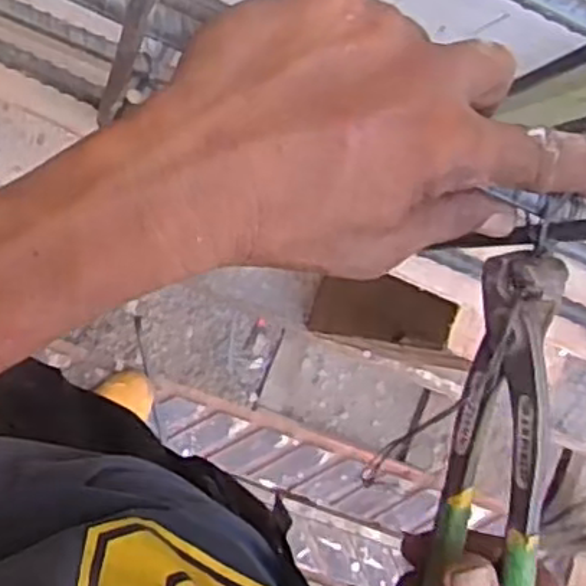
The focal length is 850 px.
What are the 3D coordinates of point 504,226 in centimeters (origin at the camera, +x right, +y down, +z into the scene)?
(7.6, -2.4, 32.9)

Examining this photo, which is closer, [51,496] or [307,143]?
[307,143]

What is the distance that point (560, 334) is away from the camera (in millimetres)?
536

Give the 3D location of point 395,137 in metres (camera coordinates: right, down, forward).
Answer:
(0.030, -0.047, 0.264)

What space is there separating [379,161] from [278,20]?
55 millimetres

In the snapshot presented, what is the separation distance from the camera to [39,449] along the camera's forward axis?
51.6cm

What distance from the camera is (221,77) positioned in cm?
26.8

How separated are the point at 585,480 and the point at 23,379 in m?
1.40

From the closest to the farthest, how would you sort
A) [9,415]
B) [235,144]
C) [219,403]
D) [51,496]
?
[235,144], [51,496], [9,415], [219,403]

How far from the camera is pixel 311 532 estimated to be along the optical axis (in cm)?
153.5

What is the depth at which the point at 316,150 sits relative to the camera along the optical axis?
10.36 inches

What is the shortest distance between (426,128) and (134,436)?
447mm

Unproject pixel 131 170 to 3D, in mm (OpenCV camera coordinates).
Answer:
(-50, -38, 259)

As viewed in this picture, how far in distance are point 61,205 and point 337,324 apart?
1.488 feet

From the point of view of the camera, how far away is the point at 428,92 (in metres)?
0.27

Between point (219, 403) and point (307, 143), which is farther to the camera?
point (219, 403)

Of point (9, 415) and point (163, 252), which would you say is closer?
point (163, 252)

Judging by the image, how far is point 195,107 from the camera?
10.50 inches

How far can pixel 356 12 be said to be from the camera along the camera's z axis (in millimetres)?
270

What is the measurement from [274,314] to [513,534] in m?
0.42

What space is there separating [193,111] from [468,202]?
107 mm

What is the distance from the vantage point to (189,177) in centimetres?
26.0

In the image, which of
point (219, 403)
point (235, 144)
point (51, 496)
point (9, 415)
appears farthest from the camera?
point (219, 403)
